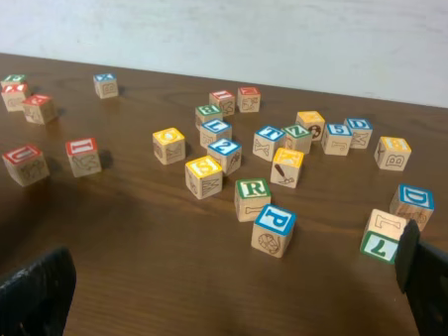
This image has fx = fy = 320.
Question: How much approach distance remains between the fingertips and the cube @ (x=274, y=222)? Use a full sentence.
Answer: Projected onto the approach axis, the distance from the fingertips to the cube @ (x=274, y=222) comes to 15.8 cm.

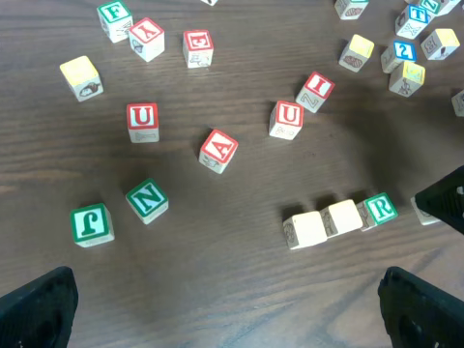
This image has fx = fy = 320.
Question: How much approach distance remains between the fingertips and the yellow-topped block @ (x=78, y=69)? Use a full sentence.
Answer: Projected onto the approach axis, the distance from the fingertips to the yellow-topped block @ (x=78, y=69) comes to 26.8 cm.

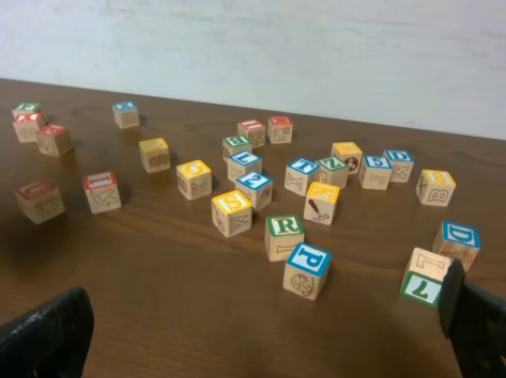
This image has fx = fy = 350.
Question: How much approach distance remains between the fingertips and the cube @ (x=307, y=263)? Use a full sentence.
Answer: Projected onto the approach axis, the distance from the fingertips to the cube @ (x=307, y=263) comes to 15.7 cm.

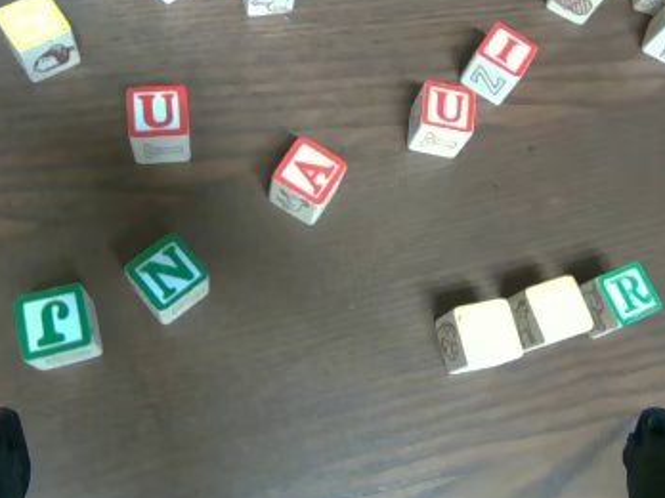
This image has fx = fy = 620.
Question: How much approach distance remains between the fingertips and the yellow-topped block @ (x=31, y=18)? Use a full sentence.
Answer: Projected onto the approach axis, the distance from the fingertips to the yellow-topped block @ (x=31, y=18) comes to 26.8 cm.

